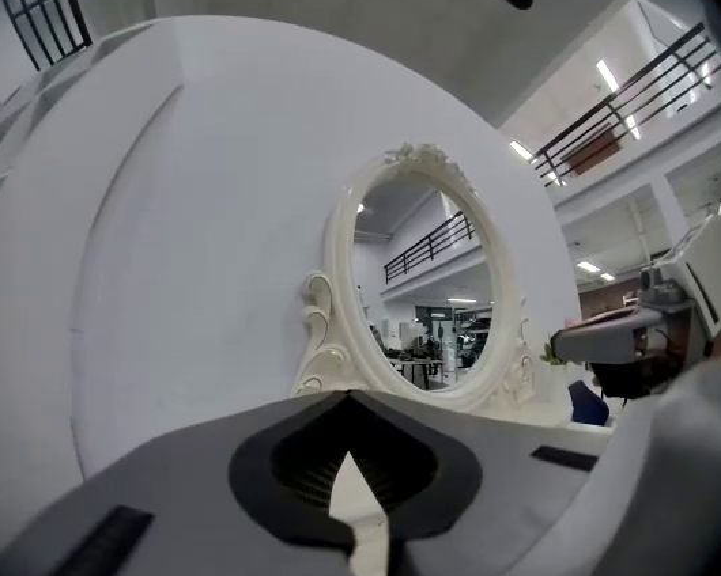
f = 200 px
point (327, 98) distance from viewpoint = 52.5 cm
point (464, 200) distance from viewpoint = 57.2 cm
point (270, 137) distance from viewpoint = 42.9 cm
point (327, 152) distance from viewpoint = 46.9 cm
point (484, 408) distance from viewpoint = 41.9 cm
